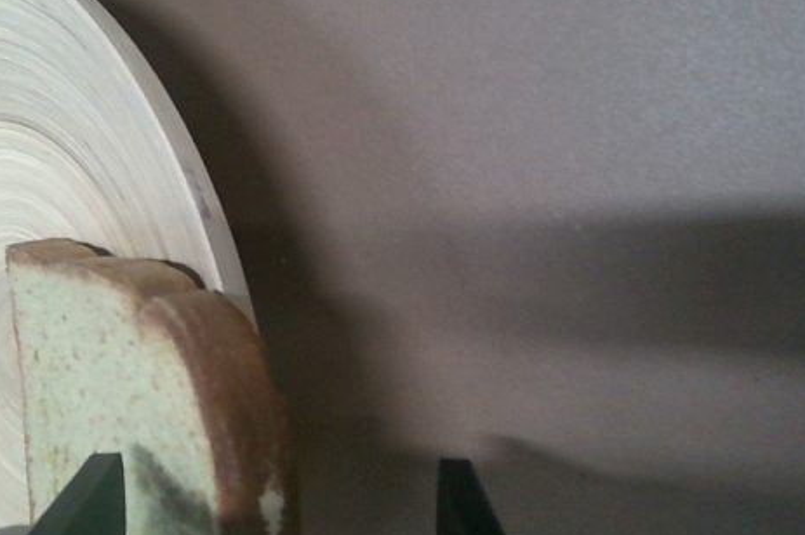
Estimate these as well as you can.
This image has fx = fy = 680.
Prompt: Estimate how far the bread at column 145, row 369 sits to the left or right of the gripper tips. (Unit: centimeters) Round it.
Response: left by 3 centimeters

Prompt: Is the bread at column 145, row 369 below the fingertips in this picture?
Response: no

